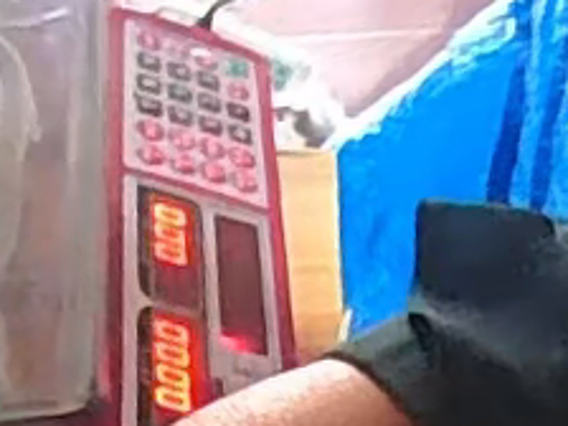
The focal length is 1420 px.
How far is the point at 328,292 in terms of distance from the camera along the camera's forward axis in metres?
0.734

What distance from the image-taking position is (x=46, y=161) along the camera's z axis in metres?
0.672

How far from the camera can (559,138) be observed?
3.937 feet

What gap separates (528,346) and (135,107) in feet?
1.487

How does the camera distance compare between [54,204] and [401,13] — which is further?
[401,13]

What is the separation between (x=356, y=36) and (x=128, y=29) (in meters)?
0.864

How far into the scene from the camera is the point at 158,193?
2.257 ft

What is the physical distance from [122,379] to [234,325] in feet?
0.268

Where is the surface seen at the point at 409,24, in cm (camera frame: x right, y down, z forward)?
(14.1, -21.3, 163.0)

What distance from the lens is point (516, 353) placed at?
29.2cm

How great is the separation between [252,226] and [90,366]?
15.3 centimetres

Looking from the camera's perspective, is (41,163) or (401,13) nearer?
(41,163)

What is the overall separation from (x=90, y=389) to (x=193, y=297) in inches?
4.02

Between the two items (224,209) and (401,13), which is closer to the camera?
(224,209)

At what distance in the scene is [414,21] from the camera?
163.6 centimetres

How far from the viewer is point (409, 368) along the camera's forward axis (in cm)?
29.2

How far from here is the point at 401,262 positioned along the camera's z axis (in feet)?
3.930

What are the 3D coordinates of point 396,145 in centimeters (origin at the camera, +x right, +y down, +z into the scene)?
(9.8, -5.8, 125.0)

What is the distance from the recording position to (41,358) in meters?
0.570

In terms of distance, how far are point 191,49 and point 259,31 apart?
78.4 centimetres

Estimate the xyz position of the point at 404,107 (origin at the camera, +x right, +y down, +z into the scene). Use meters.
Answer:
(0.107, -0.094, 1.287)
